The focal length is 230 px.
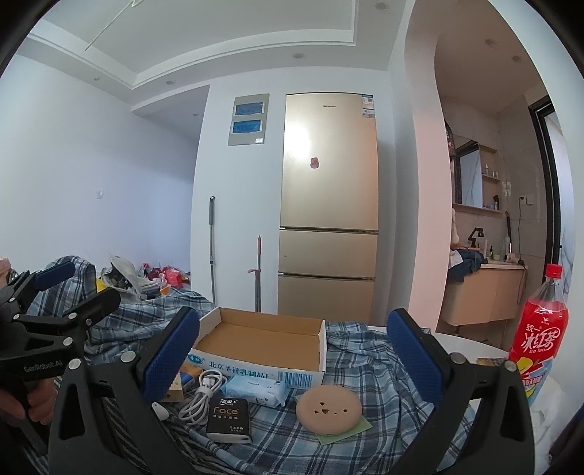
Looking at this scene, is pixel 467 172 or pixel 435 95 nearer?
pixel 435 95

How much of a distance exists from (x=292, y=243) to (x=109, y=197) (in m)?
2.42

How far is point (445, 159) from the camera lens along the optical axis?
41.86 inches

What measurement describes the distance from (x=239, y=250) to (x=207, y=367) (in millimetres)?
1526

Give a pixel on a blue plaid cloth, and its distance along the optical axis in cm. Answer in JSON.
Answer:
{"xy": [365, 380], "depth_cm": 29.5}

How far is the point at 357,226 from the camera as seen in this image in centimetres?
112.5

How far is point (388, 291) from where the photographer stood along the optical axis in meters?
1.61

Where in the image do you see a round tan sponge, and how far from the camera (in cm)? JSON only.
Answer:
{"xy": [328, 405], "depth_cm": 22.2}

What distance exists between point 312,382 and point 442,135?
4.870 ft

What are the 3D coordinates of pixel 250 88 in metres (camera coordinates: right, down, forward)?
(-0.379, -1.433, 1.688)

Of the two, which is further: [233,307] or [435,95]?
[233,307]

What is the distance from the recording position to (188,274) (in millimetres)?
3590

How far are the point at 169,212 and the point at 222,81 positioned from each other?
2174mm

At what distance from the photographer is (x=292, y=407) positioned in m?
0.24

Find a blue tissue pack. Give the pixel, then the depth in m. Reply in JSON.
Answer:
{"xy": [255, 389], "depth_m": 0.241}

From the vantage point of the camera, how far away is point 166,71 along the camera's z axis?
150.3cm

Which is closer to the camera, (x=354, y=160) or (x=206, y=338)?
(x=206, y=338)

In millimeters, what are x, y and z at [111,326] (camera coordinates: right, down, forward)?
(-355, 163, 314)

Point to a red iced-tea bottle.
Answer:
[540, 328]

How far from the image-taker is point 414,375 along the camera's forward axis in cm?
7.4

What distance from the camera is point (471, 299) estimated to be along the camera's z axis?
1.06 meters

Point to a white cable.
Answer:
[204, 398]
